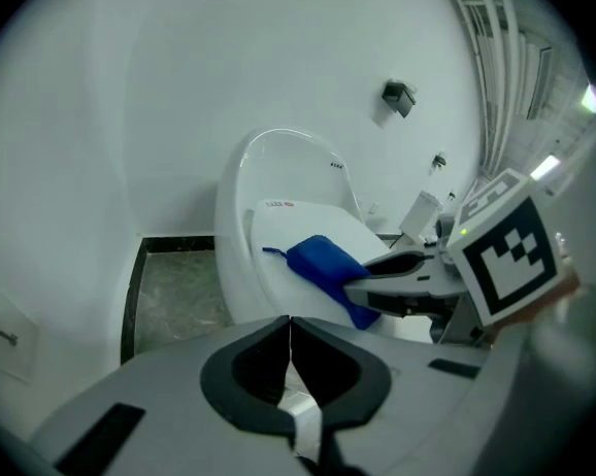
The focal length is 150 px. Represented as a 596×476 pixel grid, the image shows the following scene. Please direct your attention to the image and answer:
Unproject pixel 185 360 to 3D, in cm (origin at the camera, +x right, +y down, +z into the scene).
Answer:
(-4.6, 5.1, 4.4)

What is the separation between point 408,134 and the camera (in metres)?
0.848

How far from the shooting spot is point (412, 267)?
0.505ft

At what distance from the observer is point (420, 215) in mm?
940

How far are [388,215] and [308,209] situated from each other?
1.353m

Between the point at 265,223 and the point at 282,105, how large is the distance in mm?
520

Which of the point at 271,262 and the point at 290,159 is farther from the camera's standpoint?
the point at 290,159

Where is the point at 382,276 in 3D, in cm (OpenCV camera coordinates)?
(8.5, 3.8, 14.4)

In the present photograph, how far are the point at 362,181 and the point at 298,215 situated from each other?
816 millimetres

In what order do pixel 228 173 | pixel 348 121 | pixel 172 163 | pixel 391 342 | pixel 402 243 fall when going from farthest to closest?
pixel 402 243, pixel 348 121, pixel 172 163, pixel 228 173, pixel 391 342

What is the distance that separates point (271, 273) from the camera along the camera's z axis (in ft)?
0.670

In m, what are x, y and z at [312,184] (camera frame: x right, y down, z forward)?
(0.044, -0.155, 0.439)

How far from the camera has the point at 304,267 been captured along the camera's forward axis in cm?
18.3

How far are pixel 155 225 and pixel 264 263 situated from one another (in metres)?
0.655

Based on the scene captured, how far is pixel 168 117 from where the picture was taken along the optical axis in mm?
333

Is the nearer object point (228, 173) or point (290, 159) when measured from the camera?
point (228, 173)

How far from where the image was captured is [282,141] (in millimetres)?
334

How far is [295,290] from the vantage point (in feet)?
0.629

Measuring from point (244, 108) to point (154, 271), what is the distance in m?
0.755

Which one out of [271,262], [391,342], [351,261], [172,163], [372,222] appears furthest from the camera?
[372,222]

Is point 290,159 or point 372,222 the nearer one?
point 290,159

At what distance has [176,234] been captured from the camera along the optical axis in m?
0.600

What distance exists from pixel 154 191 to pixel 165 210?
9.6 cm
